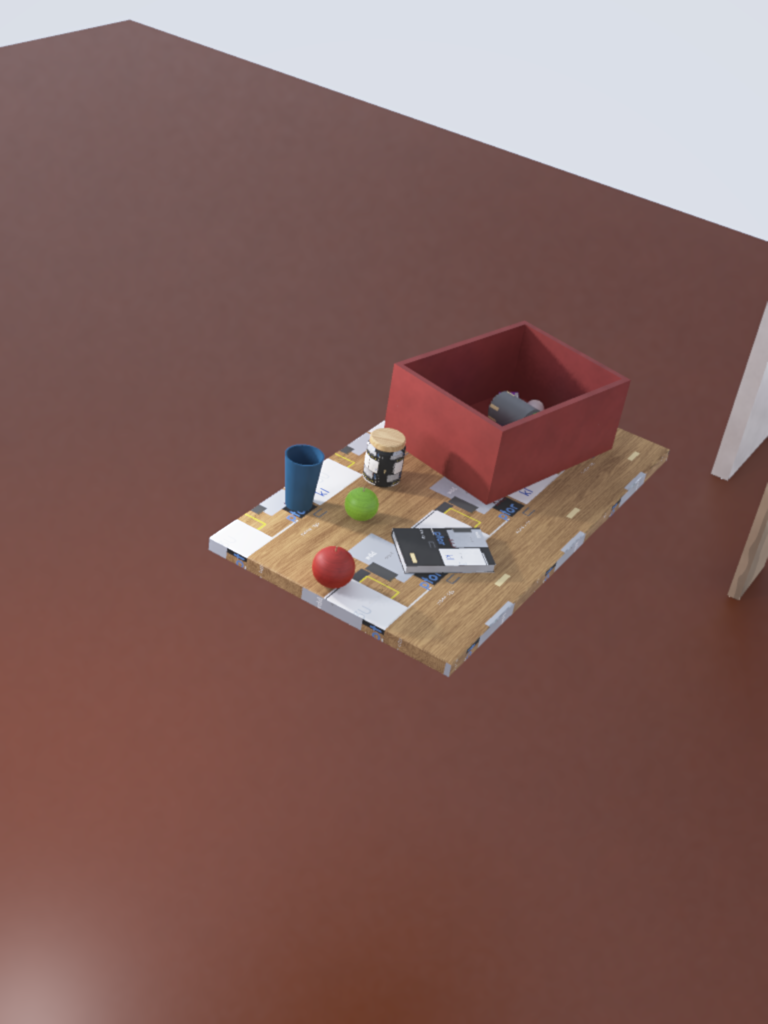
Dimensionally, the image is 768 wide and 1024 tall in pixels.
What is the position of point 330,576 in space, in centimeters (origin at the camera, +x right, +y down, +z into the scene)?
(-9.2, 11.1, 231.9)

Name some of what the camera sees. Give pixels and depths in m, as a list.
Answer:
- jar [384,457]: 2.602 m

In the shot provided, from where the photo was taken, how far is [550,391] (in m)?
2.96

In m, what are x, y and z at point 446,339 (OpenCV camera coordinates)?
(0.238, -0.658, 5.144)

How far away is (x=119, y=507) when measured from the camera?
395.3cm

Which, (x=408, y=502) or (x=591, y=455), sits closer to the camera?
(x=408, y=502)

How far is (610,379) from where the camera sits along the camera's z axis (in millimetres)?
2824

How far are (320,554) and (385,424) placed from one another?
0.54 metres

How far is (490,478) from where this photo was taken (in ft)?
8.58

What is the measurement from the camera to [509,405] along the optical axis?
2.75 metres

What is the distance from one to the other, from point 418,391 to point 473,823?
106.4cm

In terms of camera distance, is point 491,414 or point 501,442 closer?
point 501,442

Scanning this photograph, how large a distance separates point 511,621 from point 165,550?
99.5 centimetres

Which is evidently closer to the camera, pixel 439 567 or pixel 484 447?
pixel 439 567

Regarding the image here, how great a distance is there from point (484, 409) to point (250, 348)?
2069mm

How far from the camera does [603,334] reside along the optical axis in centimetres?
537.2

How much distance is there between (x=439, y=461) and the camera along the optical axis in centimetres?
270.8

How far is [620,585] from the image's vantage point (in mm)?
3981
